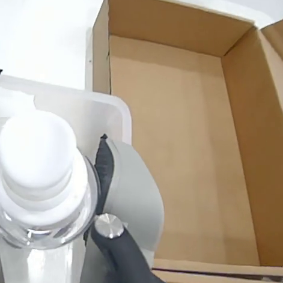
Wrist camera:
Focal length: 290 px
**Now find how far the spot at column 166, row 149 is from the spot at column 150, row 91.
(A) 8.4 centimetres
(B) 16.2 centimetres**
(A) 8.4 centimetres

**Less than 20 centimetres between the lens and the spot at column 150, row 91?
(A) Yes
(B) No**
(B) No

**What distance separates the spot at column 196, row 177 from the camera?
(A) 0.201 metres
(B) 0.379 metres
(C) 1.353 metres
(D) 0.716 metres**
(B) 0.379 metres

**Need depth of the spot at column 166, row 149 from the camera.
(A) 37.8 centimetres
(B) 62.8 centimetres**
(A) 37.8 centimetres

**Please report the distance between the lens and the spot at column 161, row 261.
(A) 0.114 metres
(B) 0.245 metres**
(B) 0.245 metres

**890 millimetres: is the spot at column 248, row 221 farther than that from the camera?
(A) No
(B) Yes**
(A) No

